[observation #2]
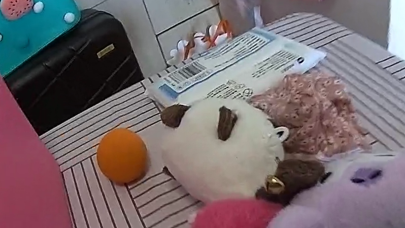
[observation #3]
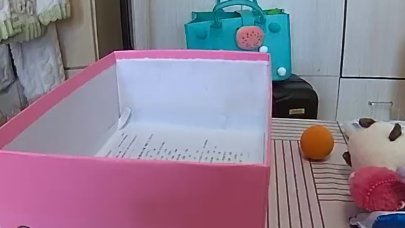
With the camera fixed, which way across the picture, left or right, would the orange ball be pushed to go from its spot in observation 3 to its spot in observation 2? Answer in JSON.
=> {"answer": "left"}
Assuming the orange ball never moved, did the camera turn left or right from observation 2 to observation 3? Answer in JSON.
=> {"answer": "left"}
